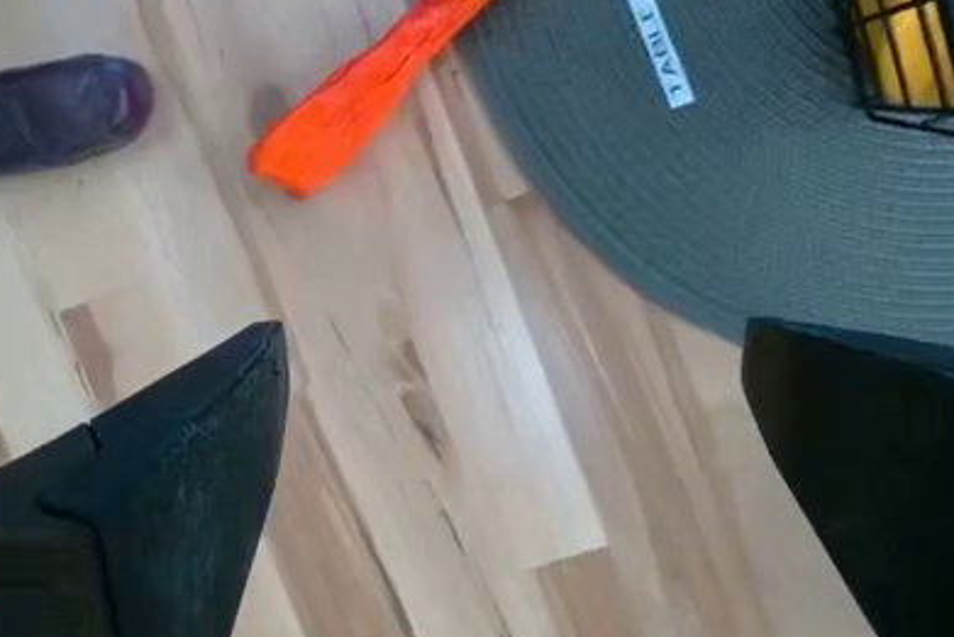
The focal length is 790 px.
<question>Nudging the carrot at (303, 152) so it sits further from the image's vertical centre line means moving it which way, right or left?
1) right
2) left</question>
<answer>2)</answer>
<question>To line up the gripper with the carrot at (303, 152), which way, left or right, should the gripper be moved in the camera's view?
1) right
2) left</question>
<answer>2)</answer>
